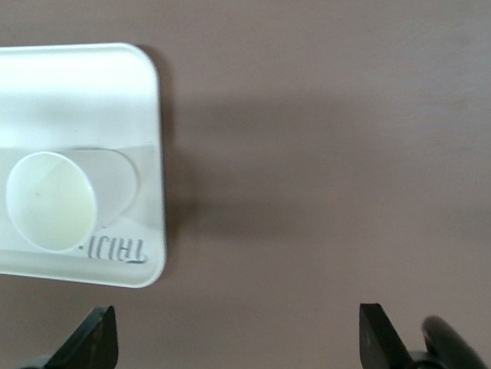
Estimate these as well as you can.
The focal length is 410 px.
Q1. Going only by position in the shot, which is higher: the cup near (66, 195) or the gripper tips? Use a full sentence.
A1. In the shot, the cup near (66, 195) appears higher than the gripper tips.

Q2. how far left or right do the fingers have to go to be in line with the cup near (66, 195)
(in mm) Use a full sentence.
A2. The lateral offset of the cup near (66, 195) from the gripper fingertips is 139mm to the left.

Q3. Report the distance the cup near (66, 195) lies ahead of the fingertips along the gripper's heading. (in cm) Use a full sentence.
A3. The forward distance from the fingertips along the gripper's pointing direction to the cup near (66, 195) is 15.4cm.

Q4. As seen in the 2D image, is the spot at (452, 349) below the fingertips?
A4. Yes.

